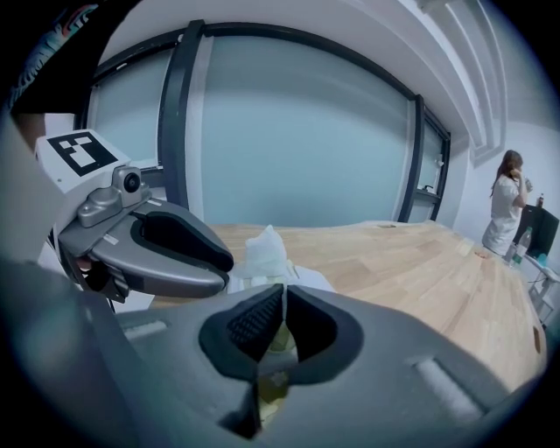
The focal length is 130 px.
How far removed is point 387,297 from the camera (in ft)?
0.529

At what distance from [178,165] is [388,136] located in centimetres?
126.4

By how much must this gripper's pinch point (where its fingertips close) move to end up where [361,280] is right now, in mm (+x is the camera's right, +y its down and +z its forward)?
(148, 55, 97)

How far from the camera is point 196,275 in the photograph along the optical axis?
0.074 meters

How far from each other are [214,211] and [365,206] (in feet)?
3.204

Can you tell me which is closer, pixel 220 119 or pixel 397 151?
pixel 220 119

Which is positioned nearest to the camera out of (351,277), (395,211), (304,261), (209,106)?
(351,277)

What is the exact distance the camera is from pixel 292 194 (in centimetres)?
72.4

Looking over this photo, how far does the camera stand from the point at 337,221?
851 millimetres

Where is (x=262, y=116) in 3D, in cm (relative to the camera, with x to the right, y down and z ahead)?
(-9.6, -50.2, 54.4)

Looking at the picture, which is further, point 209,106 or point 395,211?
point 395,211

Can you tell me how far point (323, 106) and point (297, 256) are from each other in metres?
0.765

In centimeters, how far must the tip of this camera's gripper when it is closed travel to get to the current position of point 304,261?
16.0

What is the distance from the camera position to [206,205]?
2.173ft

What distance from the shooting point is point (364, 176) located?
0.758 metres

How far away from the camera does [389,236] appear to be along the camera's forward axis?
373mm

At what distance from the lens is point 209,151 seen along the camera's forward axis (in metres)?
0.564

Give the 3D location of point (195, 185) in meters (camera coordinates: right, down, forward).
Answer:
(-0.457, -0.184, 0.609)

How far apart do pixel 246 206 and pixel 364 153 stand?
2.573 feet

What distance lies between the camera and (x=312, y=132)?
610 millimetres

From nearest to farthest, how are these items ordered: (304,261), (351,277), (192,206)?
1. (351,277)
2. (304,261)
3. (192,206)

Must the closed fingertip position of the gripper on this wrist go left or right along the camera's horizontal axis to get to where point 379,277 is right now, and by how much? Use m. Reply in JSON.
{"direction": "right", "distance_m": 0.189}

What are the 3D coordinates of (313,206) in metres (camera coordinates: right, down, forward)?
(0.185, -0.079, 0.776)

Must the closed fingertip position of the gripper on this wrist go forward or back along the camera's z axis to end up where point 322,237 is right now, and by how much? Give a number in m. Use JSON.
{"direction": "forward", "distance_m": 0.247}

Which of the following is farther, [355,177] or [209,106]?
[355,177]

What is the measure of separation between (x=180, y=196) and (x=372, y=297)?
77.5 centimetres

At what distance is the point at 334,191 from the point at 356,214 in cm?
26.7
